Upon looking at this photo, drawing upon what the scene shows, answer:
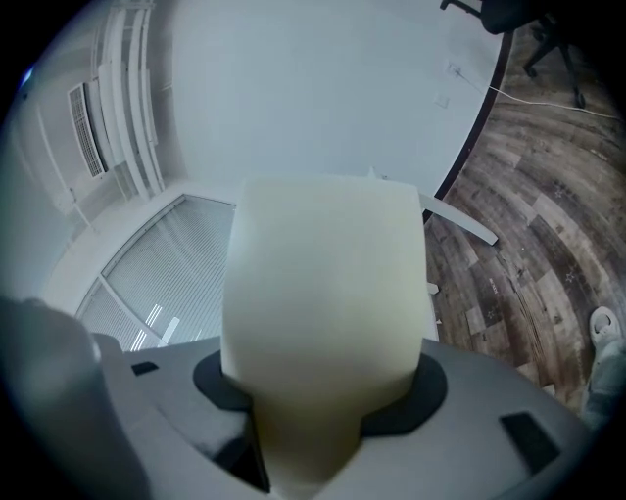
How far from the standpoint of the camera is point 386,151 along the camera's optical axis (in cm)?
79.6

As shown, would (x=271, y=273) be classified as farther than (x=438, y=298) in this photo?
No

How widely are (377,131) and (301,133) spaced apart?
49.0 centimetres

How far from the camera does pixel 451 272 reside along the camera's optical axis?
2.533 feet

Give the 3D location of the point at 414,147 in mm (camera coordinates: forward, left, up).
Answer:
(730, -655, 665)

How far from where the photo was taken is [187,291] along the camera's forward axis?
66.0 cm

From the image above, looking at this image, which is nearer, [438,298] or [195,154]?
[438,298]

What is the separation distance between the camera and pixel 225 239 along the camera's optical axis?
92.7 cm

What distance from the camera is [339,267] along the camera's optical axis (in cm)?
6.1

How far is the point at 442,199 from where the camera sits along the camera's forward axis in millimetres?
969

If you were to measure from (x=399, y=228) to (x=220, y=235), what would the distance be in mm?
1116

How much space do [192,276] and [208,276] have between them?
10.2 cm

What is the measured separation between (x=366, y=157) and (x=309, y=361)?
1.092 meters

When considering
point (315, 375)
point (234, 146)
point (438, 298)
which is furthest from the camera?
point (234, 146)

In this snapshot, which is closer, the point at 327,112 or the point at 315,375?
the point at 315,375

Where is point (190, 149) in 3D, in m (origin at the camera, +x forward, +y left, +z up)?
(1.064, 1.224, 1.005)

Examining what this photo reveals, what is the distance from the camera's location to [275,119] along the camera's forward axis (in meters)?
0.802

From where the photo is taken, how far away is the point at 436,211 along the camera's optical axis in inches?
19.79

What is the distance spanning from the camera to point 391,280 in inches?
2.35

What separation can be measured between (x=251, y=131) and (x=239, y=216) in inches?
49.23

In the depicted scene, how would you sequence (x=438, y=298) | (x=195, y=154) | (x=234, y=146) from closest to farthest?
(x=438, y=298) → (x=234, y=146) → (x=195, y=154)

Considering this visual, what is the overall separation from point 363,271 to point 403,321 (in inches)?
1.18

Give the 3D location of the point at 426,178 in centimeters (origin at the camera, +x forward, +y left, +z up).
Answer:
(85.8, -82.3, 52.0)
